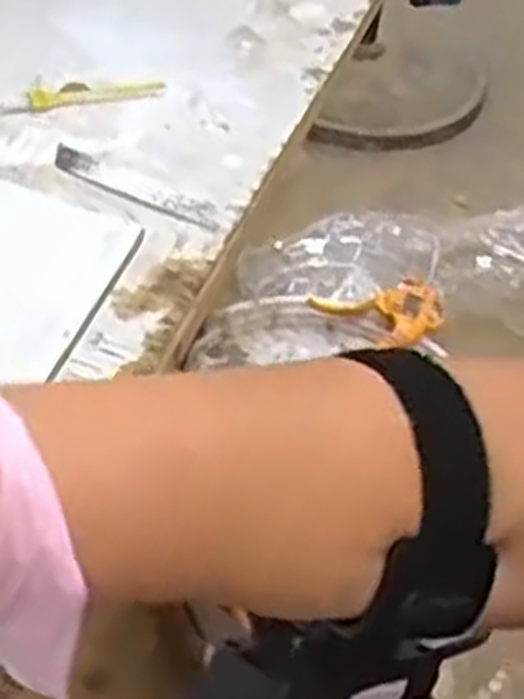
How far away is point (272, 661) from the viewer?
32.2 centimetres

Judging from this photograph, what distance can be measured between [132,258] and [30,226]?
5.1 cm

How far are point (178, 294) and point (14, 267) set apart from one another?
7.7 cm

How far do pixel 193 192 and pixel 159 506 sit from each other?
1.043 ft

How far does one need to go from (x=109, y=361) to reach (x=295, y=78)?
0.780ft

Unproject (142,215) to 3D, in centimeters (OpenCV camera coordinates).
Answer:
(-5.9, -6.6, 54.7)

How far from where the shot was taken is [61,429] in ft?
0.867

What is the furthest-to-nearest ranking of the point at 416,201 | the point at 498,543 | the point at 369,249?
the point at 416,201, the point at 369,249, the point at 498,543

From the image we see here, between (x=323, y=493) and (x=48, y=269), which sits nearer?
(x=323, y=493)

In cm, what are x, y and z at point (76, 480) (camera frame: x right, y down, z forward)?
(-4.3, 3.0, 26.2)

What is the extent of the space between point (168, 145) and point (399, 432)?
1.103 ft

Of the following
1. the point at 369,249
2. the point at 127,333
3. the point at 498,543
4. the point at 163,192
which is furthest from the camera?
the point at 369,249

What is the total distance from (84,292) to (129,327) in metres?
0.026

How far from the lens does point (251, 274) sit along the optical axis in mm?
1381

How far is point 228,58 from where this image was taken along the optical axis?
65.4 centimetres

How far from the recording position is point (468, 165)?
5.637 feet

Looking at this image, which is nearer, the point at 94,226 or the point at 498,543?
the point at 498,543

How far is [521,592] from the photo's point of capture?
1.052ft

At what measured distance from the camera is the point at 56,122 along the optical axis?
0.596 metres

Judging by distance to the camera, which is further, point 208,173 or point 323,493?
point 208,173

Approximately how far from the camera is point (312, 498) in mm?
280

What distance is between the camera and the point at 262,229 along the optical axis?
1639 mm

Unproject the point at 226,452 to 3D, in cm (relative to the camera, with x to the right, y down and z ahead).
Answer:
(-0.9, 2.4, 27.3)
